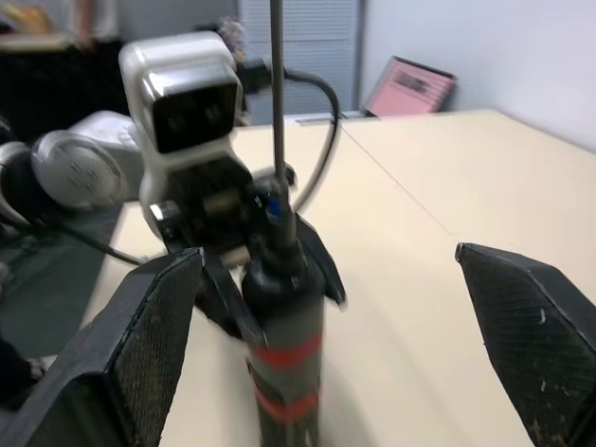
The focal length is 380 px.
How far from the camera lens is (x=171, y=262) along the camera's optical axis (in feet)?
0.276

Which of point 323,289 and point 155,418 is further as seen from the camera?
point 323,289

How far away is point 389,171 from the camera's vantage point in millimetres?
594

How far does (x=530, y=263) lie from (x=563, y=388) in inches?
0.96

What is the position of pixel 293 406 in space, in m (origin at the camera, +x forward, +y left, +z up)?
(0.179, 0.002, -0.089)

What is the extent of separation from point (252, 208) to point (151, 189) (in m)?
0.053

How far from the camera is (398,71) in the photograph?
1240 millimetres

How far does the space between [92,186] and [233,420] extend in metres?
0.187

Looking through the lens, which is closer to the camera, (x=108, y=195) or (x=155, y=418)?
(x=155, y=418)

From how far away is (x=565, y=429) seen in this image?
0.206ft

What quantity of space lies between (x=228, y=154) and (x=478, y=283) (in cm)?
13.9

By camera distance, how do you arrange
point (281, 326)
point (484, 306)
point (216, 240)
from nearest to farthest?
point (484, 306)
point (281, 326)
point (216, 240)

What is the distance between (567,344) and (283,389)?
0.131 metres

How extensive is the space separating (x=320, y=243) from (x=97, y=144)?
0.180 metres

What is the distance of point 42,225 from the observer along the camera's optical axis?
0.267 metres

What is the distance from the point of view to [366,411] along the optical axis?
0.247 metres

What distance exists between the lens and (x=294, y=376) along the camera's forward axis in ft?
0.538

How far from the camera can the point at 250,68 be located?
0.583 feet

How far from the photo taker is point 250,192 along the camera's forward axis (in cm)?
19.6

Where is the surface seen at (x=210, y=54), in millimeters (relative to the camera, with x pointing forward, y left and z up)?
(158, 37, 72)

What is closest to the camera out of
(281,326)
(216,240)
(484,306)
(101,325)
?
(101,325)

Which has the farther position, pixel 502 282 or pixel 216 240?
pixel 216 240

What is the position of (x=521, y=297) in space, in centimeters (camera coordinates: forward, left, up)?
(7.5, -4.5, -1.5)
